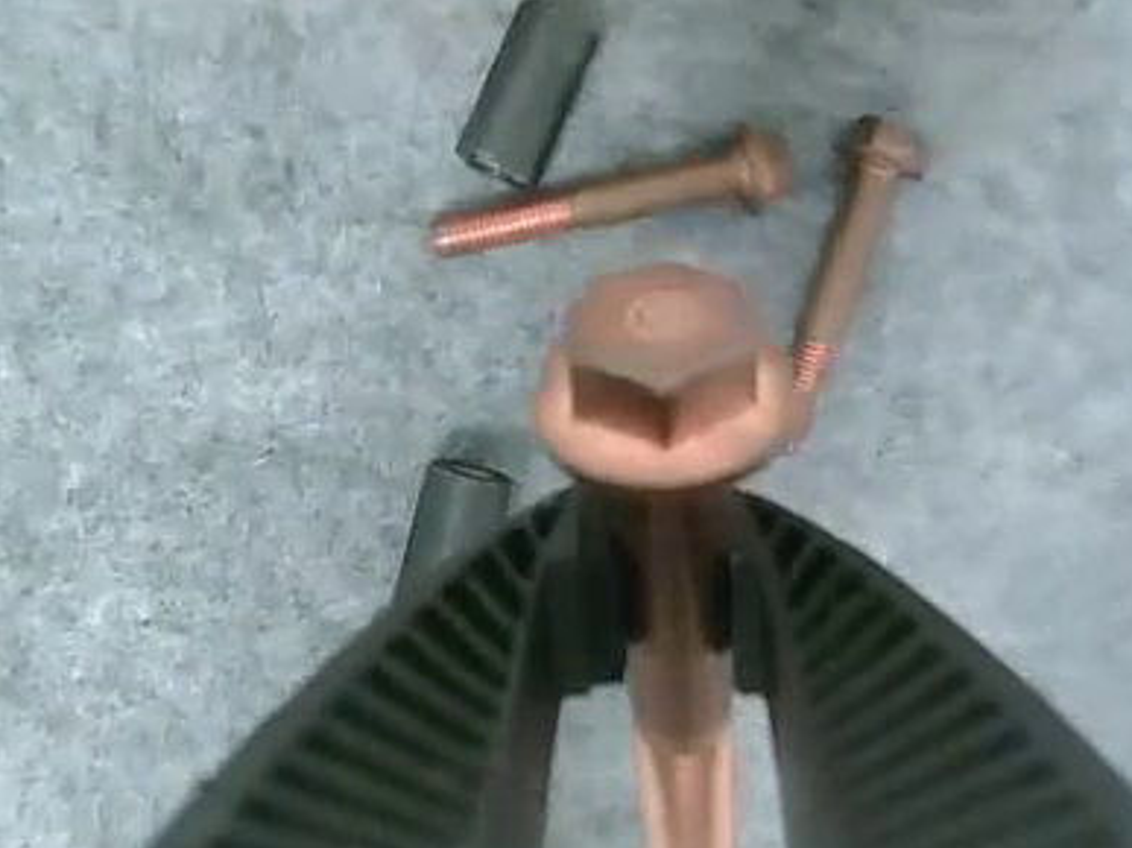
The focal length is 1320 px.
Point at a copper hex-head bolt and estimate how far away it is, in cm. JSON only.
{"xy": [750, 173], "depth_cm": 27.2}
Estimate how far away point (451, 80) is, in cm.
26.9
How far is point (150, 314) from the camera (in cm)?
25.6
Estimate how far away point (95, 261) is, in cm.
25.3
